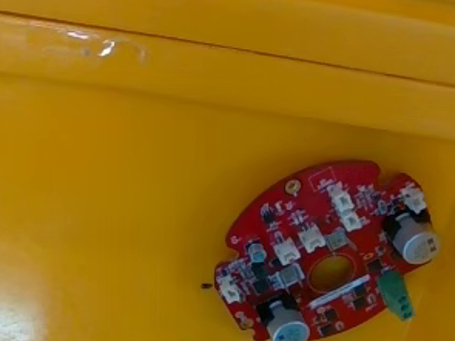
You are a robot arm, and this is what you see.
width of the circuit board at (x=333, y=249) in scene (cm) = 9
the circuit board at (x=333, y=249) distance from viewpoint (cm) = 25
